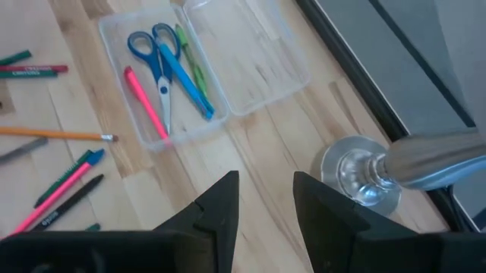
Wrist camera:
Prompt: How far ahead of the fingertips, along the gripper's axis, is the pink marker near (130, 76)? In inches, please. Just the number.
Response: 10.6

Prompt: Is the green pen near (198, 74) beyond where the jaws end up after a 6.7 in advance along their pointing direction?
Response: Yes

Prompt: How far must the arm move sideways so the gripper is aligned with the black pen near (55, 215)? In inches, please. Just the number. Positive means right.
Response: -9.3

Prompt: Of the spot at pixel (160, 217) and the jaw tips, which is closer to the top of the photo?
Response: The jaw tips

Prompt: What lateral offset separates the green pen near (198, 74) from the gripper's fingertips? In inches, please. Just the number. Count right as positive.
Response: -3.2

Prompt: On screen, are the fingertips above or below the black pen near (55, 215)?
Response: Above

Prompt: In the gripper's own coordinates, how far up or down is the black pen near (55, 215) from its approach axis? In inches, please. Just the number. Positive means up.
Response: -5.2

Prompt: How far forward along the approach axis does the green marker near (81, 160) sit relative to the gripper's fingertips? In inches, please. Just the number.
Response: 7.5

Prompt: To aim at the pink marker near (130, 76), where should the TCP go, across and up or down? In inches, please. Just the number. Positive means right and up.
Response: (-6.9, +0.5)

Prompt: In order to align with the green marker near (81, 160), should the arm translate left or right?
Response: left

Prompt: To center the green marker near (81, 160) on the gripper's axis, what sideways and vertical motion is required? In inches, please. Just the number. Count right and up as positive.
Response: (-8.7, -3.2)

